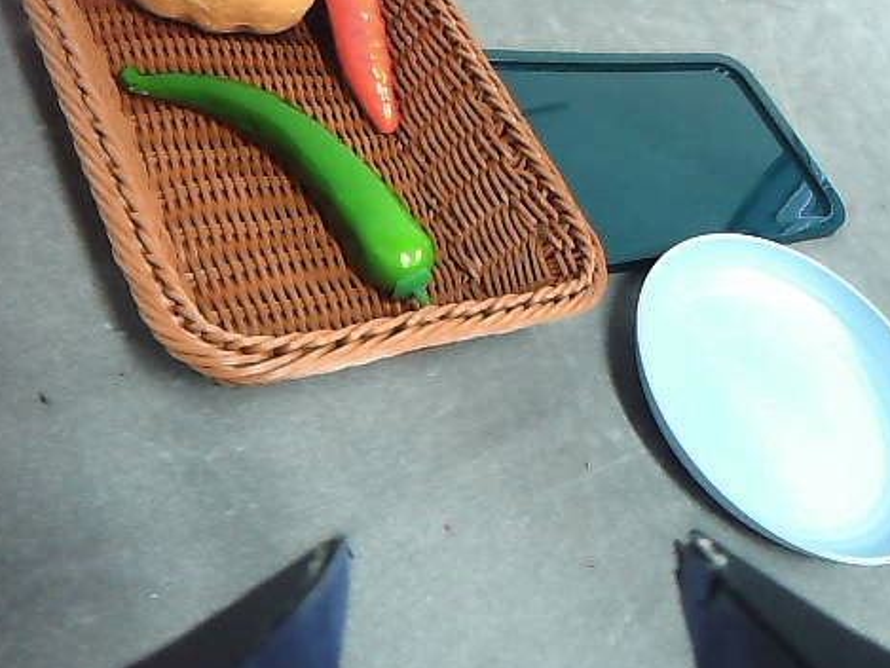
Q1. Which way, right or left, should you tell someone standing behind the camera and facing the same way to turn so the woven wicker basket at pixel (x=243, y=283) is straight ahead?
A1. left

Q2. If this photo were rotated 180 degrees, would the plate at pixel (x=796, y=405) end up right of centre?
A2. no

